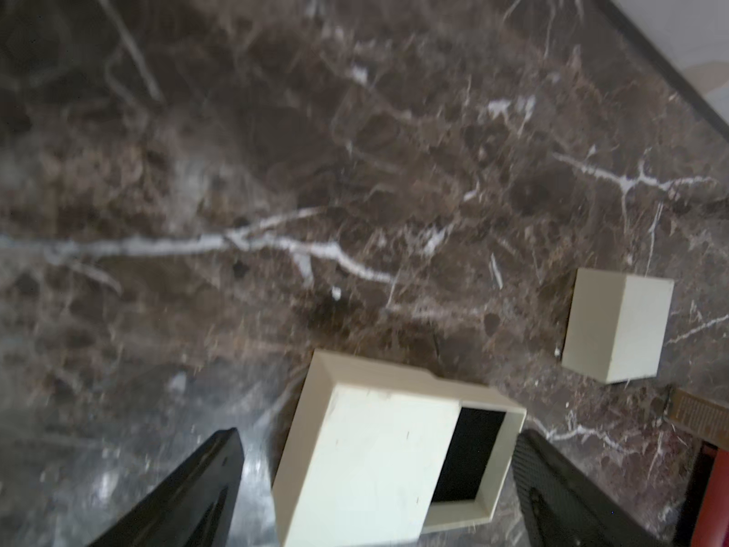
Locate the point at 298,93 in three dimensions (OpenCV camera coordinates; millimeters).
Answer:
(-31, -80, 146)

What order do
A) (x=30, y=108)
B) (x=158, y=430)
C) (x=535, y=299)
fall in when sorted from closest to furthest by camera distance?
(x=30, y=108)
(x=158, y=430)
(x=535, y=299)

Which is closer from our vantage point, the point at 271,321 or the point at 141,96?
the point at 141,96

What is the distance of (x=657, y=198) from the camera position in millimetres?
286

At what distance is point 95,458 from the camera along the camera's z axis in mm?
135

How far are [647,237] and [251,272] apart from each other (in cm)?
36.1

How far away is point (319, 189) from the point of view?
15.6cm

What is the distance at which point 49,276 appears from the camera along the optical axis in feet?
0.396

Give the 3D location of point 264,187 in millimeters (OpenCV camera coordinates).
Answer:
(-47, -38, 146)

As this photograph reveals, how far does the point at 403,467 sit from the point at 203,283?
0.427 feet

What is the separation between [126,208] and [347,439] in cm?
13.2

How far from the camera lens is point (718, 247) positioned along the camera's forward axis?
35.8cm

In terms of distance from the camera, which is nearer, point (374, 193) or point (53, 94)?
point (53, 94)

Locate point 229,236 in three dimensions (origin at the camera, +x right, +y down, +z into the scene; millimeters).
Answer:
(-62, -16, 143)

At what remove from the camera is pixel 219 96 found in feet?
0.439

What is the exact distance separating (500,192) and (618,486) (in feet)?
1.216

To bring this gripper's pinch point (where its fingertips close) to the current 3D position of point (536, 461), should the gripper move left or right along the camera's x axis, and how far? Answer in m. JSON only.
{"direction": "right", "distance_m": 0.043}

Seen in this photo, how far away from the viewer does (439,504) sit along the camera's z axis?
19.8cm

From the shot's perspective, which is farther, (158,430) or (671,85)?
(671,85)

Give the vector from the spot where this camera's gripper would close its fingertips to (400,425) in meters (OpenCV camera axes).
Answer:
(0.015, 0.021, 0.058)

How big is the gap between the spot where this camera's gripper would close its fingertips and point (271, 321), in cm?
8.4

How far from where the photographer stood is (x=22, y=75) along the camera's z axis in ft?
0.361

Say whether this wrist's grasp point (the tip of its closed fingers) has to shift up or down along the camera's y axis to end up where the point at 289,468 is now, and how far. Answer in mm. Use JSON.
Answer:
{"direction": "down", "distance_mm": 42}

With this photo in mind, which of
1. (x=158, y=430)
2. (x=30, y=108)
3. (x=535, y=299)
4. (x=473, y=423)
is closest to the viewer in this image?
(x=30, y=108)

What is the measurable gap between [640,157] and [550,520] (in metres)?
0.315

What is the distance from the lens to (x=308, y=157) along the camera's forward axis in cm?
15.2

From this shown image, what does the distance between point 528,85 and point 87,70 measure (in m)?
0.233
